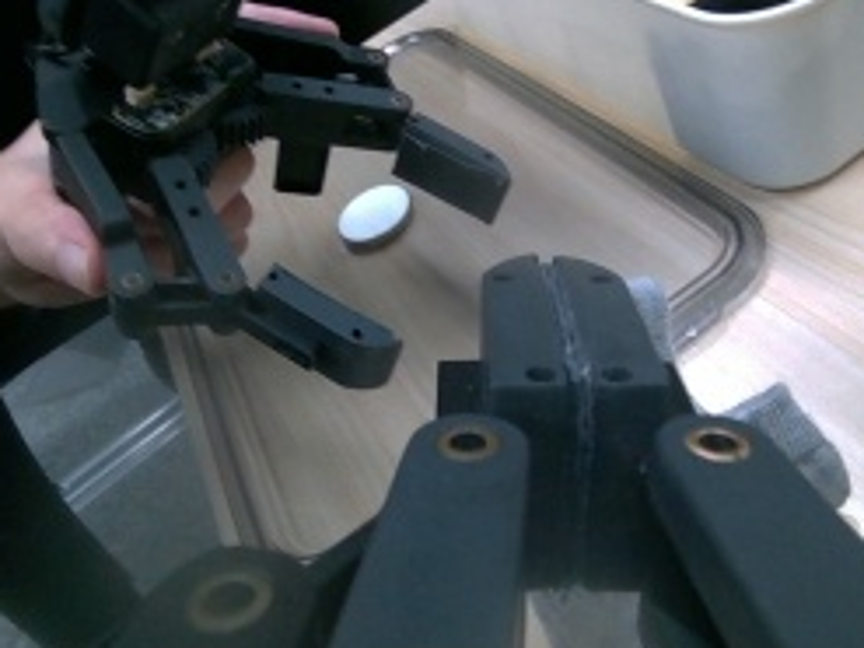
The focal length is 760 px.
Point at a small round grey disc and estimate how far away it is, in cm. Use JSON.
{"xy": [379, 211], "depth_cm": 34.2}
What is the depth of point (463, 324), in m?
0.28
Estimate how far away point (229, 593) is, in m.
0.05
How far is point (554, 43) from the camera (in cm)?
33.7
